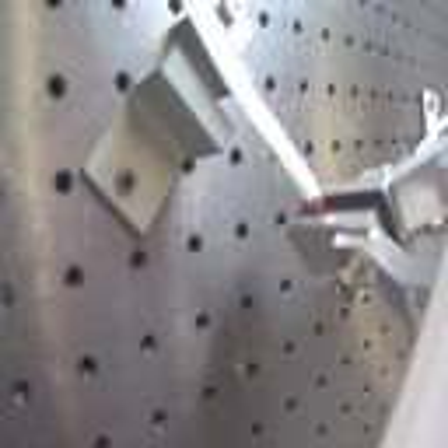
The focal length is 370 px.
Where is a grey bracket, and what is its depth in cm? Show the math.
Position in the image: (173, 117)
Endpoints: (127, 102), (206, 155)
Span in pixels = √((206 - 127)² + (155 - 102)²) = 95 px
True span ≈ 3.2 cm
Distance from the camera = focal length × true span / span in pixels = 370 × 3.2 / 95 = 12.5 cm
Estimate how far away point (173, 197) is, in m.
0.14
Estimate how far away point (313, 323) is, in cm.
19.1
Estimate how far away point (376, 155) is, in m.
0.23
